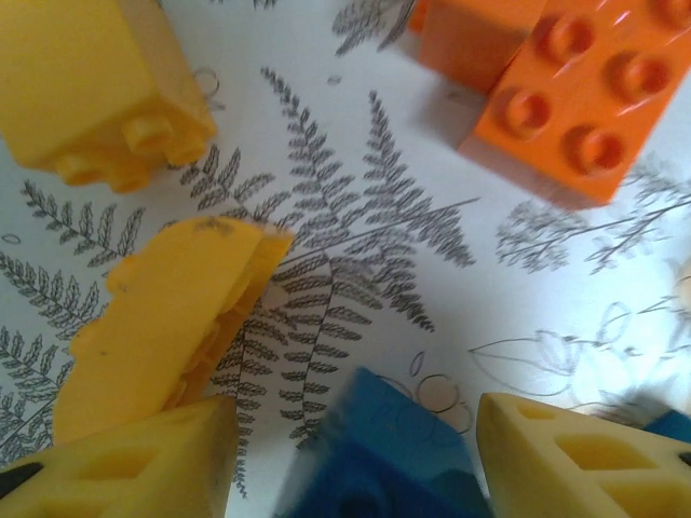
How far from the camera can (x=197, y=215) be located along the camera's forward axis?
0.11m

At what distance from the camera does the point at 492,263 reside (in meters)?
0.10

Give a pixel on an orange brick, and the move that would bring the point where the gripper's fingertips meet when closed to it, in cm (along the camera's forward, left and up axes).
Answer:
(582, 96), offset (-1.1, -4.5, 6.7)

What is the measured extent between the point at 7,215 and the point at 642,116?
0.510 ft

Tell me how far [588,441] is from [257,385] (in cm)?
7.7

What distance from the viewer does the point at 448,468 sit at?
0.292 feet

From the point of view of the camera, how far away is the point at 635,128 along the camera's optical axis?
0.271 feet

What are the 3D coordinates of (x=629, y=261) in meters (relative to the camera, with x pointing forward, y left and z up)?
(0.103, -0.069, -0.001)

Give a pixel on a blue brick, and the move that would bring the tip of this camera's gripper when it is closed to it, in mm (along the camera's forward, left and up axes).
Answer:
[379,452], offset (-15, -4, -2)

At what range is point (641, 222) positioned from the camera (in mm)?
102

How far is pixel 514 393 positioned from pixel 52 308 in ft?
0.41

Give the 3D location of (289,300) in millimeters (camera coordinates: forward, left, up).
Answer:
(109, 15, -11)

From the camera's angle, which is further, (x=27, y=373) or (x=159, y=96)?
(x=27, y=373)

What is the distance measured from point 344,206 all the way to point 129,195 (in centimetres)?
5.8

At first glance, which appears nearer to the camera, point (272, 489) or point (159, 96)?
point (159, 96)

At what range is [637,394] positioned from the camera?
0.10 metres

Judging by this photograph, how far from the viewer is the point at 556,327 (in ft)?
0.34

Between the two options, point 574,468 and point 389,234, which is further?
point 389,234

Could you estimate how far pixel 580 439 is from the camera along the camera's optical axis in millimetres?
70
